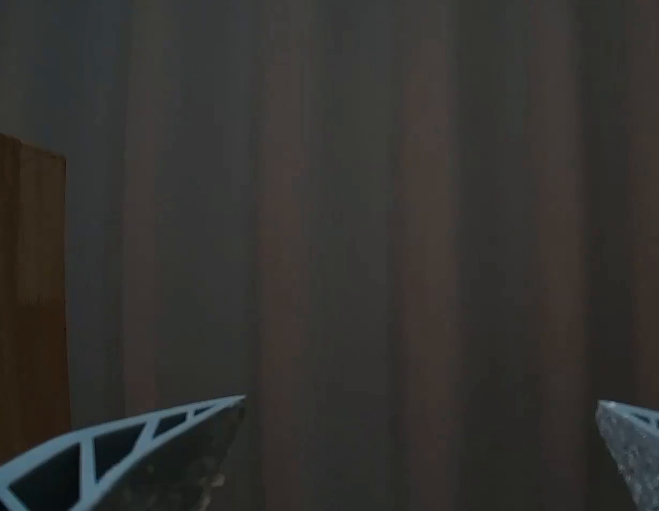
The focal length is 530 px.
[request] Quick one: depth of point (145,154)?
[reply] 88.9 cm
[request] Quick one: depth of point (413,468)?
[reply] 81.1 cm
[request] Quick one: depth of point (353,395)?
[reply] 83.1 cm
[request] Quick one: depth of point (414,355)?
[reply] 82.1 cm
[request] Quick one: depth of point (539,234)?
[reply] 81.4 cm
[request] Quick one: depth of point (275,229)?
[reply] 85.5 cm
